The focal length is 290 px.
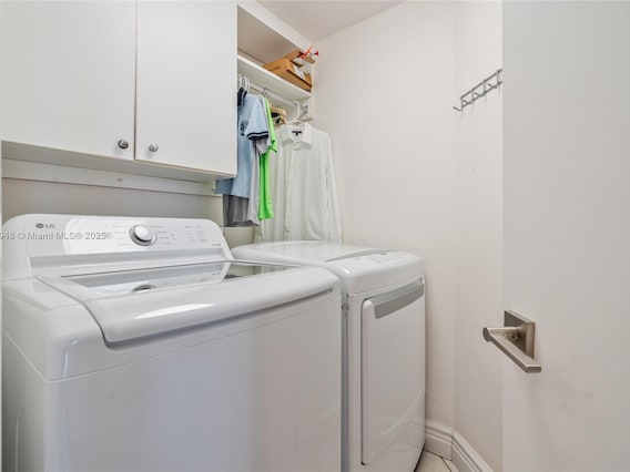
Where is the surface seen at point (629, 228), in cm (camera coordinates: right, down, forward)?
(39, -1, 36)

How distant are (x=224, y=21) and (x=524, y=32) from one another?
4.52ft

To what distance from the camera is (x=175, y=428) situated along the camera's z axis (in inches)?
20.1

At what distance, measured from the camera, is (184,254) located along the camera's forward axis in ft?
3.91

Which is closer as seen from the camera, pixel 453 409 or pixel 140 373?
pixel 140 373

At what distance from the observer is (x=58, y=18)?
97cm

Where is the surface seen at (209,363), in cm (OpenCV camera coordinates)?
(-20, 24, 56)

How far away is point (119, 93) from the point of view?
43.9 inches

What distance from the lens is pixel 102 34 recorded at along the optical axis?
3.49 ft

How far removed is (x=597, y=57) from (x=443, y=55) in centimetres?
148

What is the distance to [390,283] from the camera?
3.71 feet

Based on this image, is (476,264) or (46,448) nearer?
(46,448)

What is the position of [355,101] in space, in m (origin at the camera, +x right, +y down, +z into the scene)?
(0.28, -0.92, 2.00)

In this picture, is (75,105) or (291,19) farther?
(291,19)

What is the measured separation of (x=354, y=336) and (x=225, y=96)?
49.0 inches

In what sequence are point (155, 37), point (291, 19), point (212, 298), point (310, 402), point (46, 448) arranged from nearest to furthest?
point (46, 448) < point (212, 298) < point (310, 402) < point (155, 37) < point (291, 19)

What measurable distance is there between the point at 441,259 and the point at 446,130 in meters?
0.72

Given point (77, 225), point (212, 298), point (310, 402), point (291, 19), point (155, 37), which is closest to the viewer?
point (212, 298)

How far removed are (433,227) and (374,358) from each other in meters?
0.91

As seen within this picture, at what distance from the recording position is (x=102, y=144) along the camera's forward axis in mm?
1085

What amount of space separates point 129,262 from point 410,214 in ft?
4.66

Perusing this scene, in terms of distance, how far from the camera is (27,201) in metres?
1.19

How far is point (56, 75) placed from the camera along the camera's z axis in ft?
3.20
